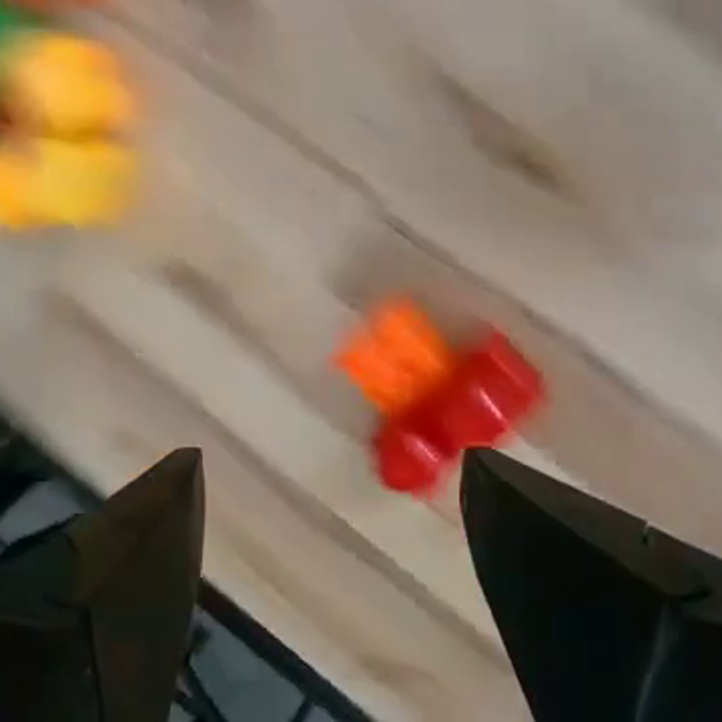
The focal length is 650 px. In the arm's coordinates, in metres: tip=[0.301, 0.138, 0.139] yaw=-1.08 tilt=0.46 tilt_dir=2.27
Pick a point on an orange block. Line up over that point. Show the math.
Orange block: at (394, 359)
Going straight down, the gripper lands at: (492, 252)
Offset right in the image ~ -0.028 m
Offset up in the image ~ -0.040 m
Image right, in the arm's axes = (cos(yaw), sin(yaw)) = (cos(-1.08), sin(-1.08)) = (0.471, -0.882)
Image up, in the arm's axes = (-sin(yaw), cos(yaw)) = (0.882, 0.471)
Move = offset right * image right + offset up * image up = -0.028 * (0.471, -0.882) + (-0.040) * (0.882, 0.471) = (-0.048, 0.006) m
New position = tip + move = (0.301, 0.138) + (-0.048, 0.006) = (0.253, 0.144) m
Length of the move = sqrt((-0.048)**2 + 0.006**2) = 0.048 m
Lined up already (within 0.02 m)? 0.048 >= 0.02, so no
